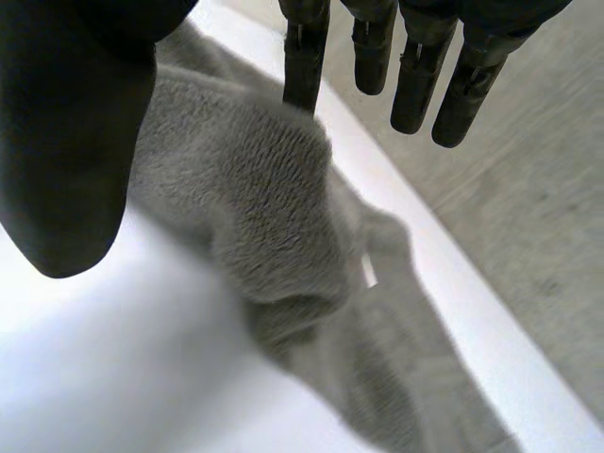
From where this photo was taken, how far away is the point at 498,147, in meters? The point at 498,147 is at a depth of 0.607m.
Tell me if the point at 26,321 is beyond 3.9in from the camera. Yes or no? Yes
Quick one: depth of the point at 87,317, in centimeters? From the viewpoint of this photo, the point at 87,317 is 24.6cm away.
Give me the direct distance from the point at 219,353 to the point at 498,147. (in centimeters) From the point at 219,353 to the point at 498,147 it is 55.6cm.
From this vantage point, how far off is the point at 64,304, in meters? The point at 64,304 has a depth from the camera of 0.244m.
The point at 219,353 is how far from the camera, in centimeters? The point at 219,353 sits 27.5cm from the camera.
